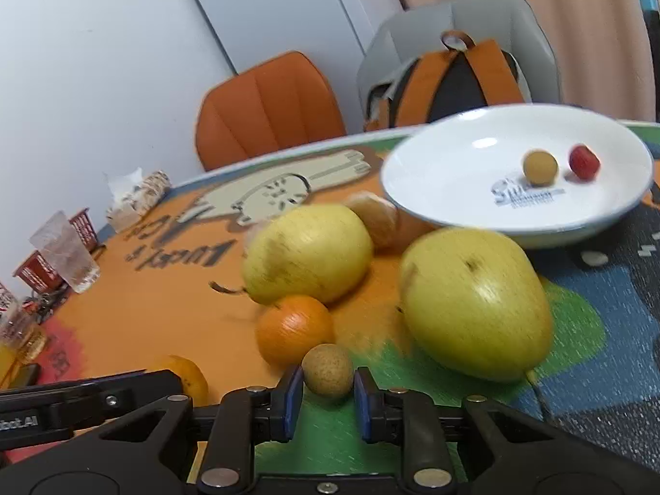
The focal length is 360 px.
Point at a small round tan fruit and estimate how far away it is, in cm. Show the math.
Position in the image: (329, 372)
Opposite edges: (322, 344), (333, 399)
Size in pixels = √((333 − 322)² + (399 − 344)²) = 56 px
Physical size ≈ 2.5 cm
Depth = focal length × physical size ÷ size in pixels = 360 × 2.5 ÷ 56 = 16.1 cm
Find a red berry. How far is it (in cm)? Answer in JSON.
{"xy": [584, 162], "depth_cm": 20.3}
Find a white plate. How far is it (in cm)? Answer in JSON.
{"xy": [455, 173], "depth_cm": 27.9}
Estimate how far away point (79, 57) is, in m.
0.682
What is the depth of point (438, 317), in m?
0.136
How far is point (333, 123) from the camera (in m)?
0.968
